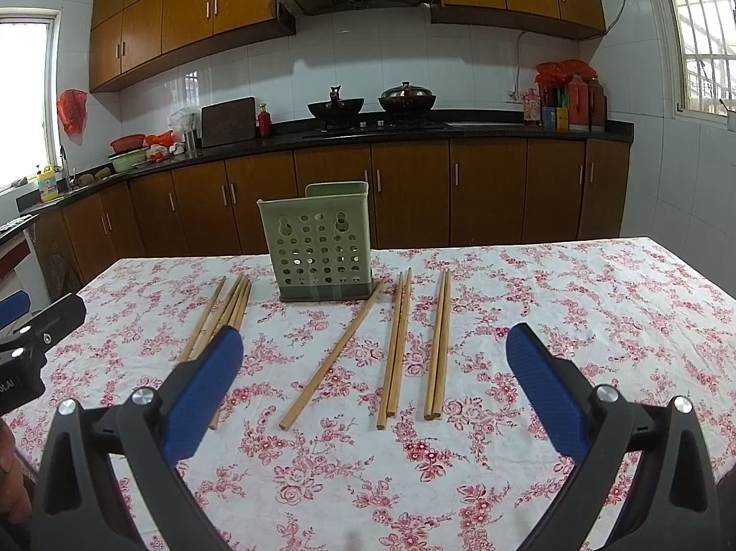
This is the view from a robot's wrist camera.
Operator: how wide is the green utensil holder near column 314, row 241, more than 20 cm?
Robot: No
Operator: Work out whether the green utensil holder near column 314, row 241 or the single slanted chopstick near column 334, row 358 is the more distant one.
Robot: The green utensil holder
